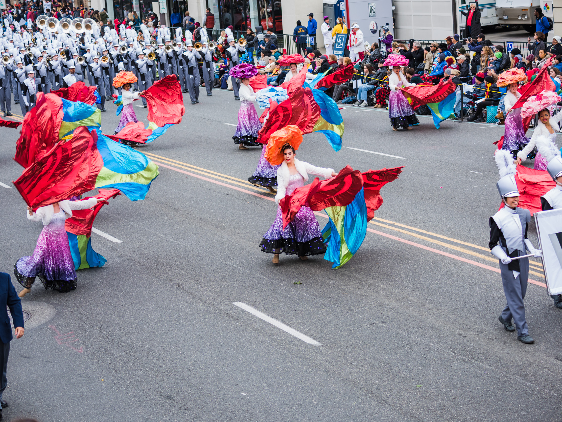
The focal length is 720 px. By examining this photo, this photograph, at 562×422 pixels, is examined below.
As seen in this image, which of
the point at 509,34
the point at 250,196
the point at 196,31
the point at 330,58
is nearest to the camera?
the point at 250,196

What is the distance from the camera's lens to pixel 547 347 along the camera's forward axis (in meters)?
7.26

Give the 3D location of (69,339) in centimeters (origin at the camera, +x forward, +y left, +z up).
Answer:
(819, 242, -147)

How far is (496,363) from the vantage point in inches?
276

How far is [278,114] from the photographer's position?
1234 centimetres

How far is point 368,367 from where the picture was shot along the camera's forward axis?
711 cm

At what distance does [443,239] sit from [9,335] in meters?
6.51

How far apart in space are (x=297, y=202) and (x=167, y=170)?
25.3 ft

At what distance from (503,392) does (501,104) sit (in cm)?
1304

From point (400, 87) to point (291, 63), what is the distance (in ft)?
9.83

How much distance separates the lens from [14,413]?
265 inches

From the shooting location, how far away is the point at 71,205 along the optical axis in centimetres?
943

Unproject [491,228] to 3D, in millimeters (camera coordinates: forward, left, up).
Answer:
(7389, -2151, -182)

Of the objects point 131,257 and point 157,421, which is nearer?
point 157,421

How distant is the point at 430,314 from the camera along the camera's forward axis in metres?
8.26

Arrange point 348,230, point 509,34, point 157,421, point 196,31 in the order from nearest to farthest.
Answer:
point 157,421 < point 348,230 < point 509,34 < point 196,31

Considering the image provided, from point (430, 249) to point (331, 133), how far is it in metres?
4.05

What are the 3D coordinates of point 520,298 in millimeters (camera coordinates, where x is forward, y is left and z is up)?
(7363, -2436, -889)

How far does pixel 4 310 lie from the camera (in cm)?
662

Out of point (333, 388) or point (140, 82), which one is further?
point (140, 82)

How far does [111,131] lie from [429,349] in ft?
50.8

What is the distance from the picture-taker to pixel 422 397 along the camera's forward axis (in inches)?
255

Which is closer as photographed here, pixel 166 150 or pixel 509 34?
pixel 166 150
